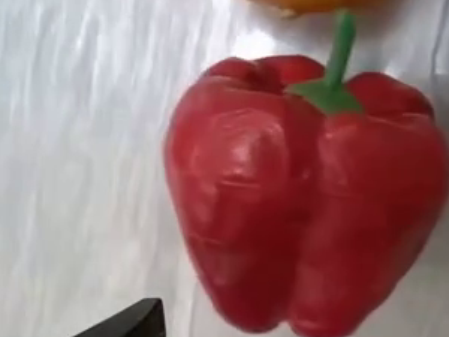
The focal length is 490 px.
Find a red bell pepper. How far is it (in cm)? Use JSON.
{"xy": [309, 156], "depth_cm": 9.2}
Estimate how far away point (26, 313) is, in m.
0.190
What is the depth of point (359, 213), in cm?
9.5
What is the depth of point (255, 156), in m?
0.092
